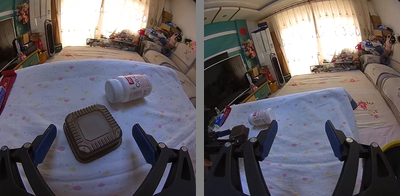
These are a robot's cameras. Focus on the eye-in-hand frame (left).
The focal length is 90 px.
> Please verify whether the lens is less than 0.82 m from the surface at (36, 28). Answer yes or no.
no
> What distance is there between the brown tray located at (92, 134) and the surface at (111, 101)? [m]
roughly 0.072 m
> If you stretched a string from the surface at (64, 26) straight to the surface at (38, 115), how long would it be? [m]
roughly 2.708 m
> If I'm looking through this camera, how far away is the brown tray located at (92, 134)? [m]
roughly 0.093 m
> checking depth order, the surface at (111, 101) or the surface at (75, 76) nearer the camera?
the surface at (111, 101)
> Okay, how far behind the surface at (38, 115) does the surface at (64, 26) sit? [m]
roughly 1.724 m
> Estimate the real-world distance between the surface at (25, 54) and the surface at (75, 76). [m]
roughly 1.777 m
